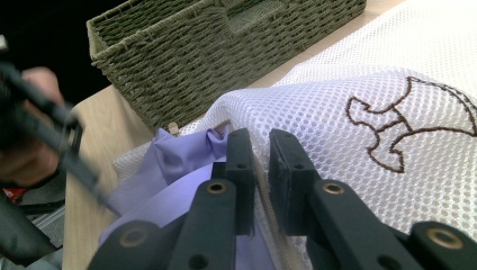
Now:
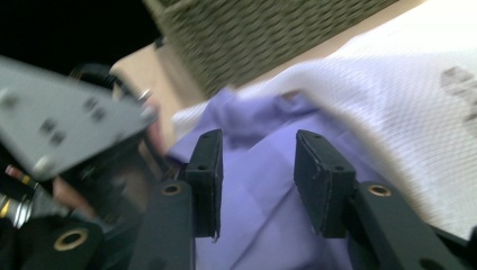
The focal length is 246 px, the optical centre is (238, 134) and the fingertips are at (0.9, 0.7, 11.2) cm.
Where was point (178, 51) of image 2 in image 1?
[120, 92]
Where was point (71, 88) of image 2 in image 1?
out of view
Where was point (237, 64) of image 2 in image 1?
[184, 100]
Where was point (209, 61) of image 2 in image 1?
[152, 100]
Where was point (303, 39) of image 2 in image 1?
[250, 70]
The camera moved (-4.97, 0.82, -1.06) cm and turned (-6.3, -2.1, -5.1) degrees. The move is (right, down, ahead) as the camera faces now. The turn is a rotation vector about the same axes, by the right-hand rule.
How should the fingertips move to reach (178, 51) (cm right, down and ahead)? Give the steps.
In image 1: (120, 92)
Lens distortion: small
With the camera's turn undone = (120, 92) rotated by (6.3, 2.1, 5.1) degrees = (133, 54)
Disparity in x = 133 - 178 = -45 px
Pixels from centre = 133 - 238 = -105 px
Depth = (focal length * move right - pixels from centre * move ahead) / disparity = (246 * (-4.97) - (-105) * (-1.06)) / (-45) = (-1222.62 - 111.3) / (-45) = -1333.92 / (-45) = 29.6 cm
Right of the camera = (x - centre x) * depth / focal length = (178 - 238) * 29.6 / 246 = -7.2 cm
Down from the camera = (y - centre y) * depth / focal length = (51 - 134) * 29.6 / 246 = -10.0 cm
Offset = (right, down, depth) - fingertips = (-7.2, -10.0, 29.6) - (0.9, 0.7, 11.2) = (-8.1, -10.7, 18.4) cm
Would closing now pinch that exact spot? no
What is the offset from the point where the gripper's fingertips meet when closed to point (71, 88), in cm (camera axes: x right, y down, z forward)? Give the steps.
In image 1: out of view, so can't triangulate
Estimated depth ≈ 12.0 cm
Right of the camera = (x - centre x) * depth / focal length = (71 - 238) * 12.0 / 246 = -8.1 cm
Down from the camera = (y - centre y) * depth / focal length = (88 - 134) * 12.0 / 246 = -2.2 cm
Offset = (right, down, depth) - fingertips = (-8.1, -2.2, 12.0) - (0.9, 0.7, 11.2) = (-9.0, -2.9, 0.8) cm
Would closing now pinch that exact spot? no
